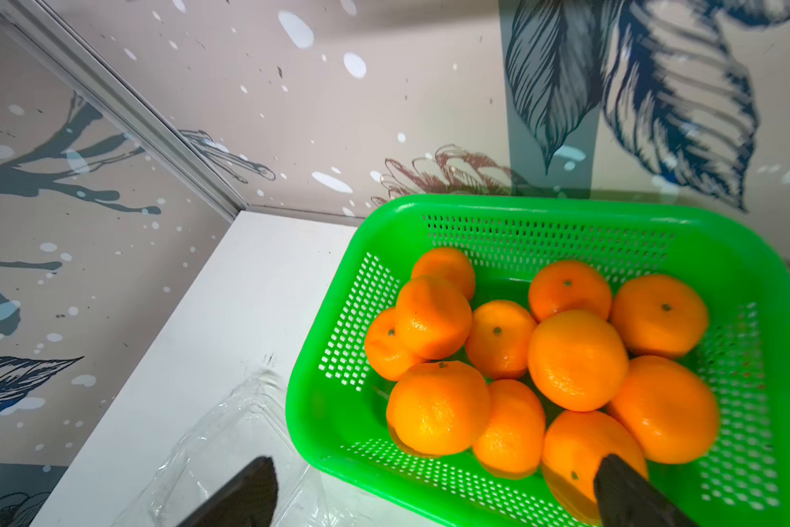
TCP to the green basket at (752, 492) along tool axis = 0.072 m.
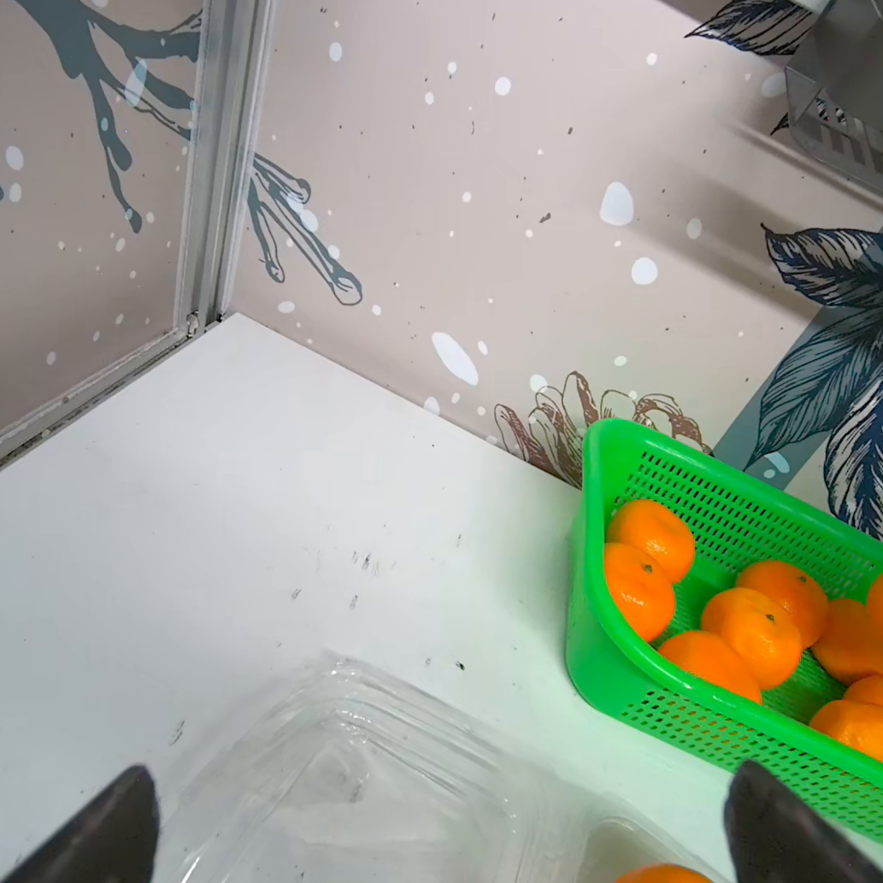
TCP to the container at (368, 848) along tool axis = 0.118 m.
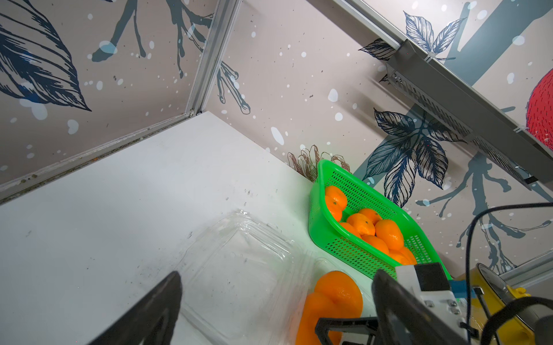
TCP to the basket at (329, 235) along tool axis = 0.239 m.
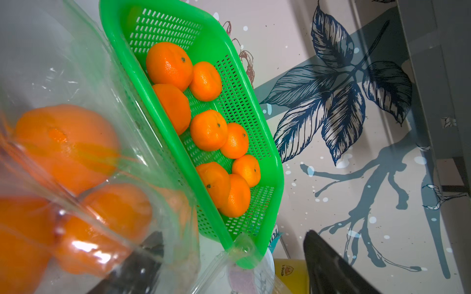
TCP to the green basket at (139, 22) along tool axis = 0.194 m.
